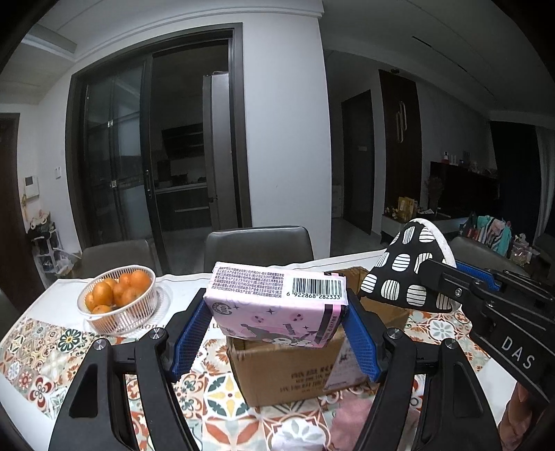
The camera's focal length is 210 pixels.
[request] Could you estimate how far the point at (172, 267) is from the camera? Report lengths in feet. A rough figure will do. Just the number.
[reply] 7
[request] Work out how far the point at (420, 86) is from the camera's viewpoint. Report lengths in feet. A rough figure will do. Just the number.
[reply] 6
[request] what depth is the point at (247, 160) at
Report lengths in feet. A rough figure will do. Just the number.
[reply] 4
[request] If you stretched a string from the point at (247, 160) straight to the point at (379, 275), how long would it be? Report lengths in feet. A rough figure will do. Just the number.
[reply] 4
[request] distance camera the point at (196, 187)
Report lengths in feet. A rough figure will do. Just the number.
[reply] 10
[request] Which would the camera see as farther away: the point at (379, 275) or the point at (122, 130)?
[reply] point at (122, 130)
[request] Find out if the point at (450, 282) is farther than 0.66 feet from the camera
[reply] no
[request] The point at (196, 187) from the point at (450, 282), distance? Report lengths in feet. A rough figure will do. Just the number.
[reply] 11
